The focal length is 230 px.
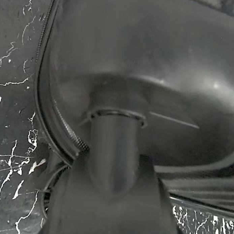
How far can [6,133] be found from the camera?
0.784 ft

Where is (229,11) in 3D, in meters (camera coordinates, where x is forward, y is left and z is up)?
(0.074, -0.037, 0.033)

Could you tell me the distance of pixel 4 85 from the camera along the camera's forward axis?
24.8 centimetres

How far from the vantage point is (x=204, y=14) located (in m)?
0.071

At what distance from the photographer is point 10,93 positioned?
24.8 centimetres

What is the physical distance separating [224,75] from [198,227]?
28.3 centimetres

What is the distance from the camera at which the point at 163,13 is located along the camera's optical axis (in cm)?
6.8

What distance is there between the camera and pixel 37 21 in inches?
10.95

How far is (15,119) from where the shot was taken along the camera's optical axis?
24.5 centimetres

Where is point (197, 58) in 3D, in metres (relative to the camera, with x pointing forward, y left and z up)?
(0.068, -0.024, 0.017)

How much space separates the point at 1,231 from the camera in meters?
0.220
